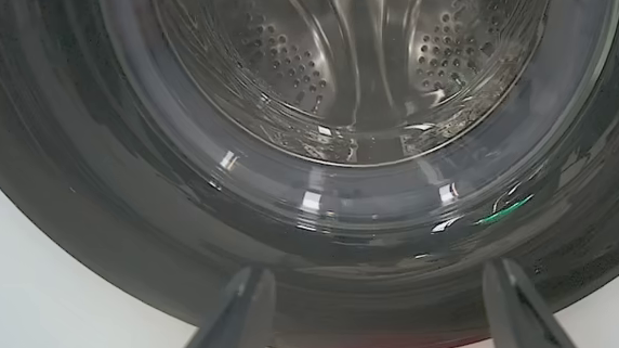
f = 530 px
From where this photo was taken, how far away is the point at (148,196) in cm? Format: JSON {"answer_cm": 34.1}
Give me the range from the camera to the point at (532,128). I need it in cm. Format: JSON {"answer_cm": 32.9}
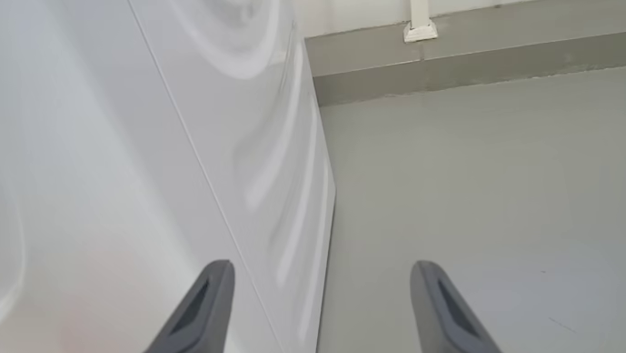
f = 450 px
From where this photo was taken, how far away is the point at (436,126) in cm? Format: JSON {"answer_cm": 83.0}
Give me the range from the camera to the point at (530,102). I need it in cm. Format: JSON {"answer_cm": 82.4}
